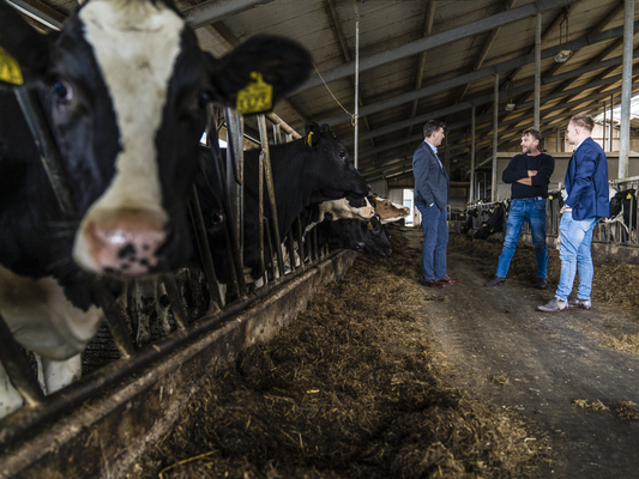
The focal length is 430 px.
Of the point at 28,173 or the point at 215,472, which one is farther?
the point at 28,173

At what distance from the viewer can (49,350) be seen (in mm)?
1765

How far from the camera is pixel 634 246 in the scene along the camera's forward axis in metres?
5.51

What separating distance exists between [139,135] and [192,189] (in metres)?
0.83

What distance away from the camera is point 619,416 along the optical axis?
190 cm

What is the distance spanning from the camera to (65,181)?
1498mm

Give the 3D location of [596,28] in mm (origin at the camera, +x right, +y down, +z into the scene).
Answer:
(7710, -5886, 11883)

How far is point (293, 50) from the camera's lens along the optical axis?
5.67 ft

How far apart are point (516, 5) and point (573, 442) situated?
10.1 m

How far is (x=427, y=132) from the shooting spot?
5.08m

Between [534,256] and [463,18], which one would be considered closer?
[534,256]

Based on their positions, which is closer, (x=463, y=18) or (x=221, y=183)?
(x=221, y=183)

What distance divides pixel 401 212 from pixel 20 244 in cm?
638

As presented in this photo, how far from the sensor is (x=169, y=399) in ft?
5.11

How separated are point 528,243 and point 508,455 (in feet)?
26.7

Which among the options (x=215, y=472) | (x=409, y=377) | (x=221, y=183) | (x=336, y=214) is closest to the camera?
(x=215, y=472)

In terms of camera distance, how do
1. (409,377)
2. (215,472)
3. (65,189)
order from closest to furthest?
(215,472)
(65,189)
(409,377)

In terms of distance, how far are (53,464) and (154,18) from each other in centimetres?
128

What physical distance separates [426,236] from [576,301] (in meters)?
1.72

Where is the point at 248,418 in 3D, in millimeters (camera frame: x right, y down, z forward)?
(-245, 625, 1521)

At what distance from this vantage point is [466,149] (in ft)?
95.7

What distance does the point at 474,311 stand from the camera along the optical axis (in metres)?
3.96

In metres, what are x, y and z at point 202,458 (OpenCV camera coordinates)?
(-0.35, 0.66, 1.32)
